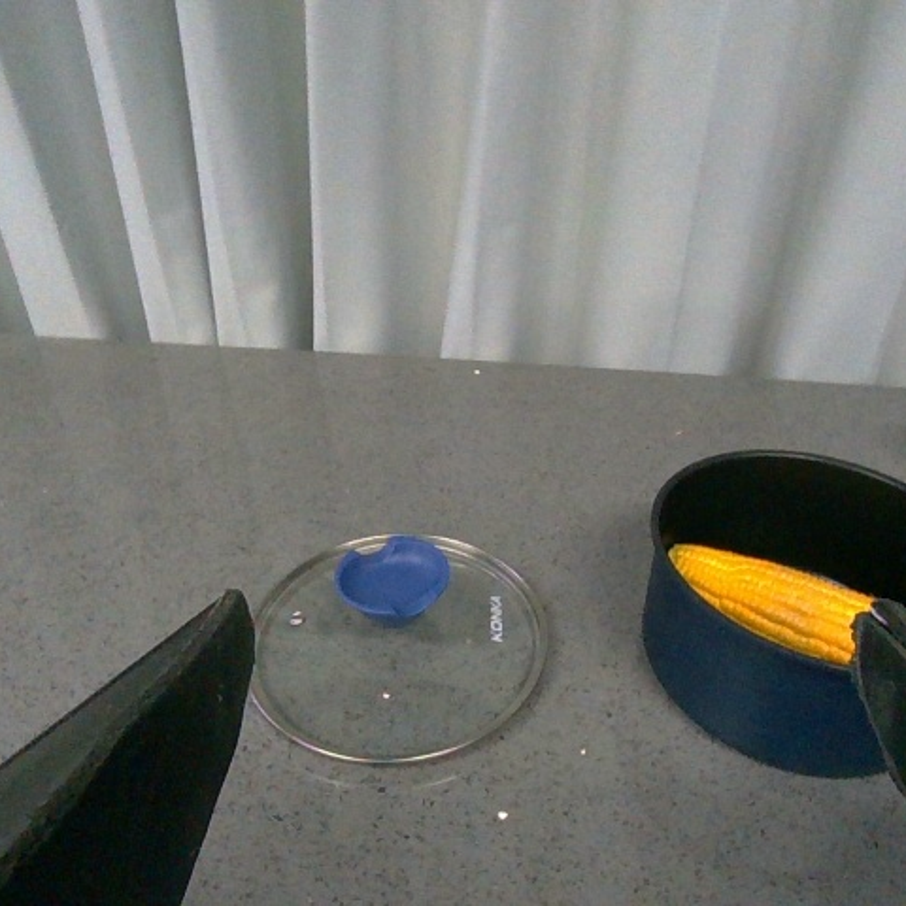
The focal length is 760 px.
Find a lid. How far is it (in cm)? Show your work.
Pixel: (363, 687)
Endpoints: (399, 536), (399, 761)
Apparent size = 761 − 536 = 225 px
True size ≈ 11.8 cm
Depth = focal length × true size / apparent size = 760 × 11.8 / 225 = 39.9 cm
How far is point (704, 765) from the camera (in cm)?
35.7
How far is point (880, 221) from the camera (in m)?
0.62
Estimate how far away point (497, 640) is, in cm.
42.2
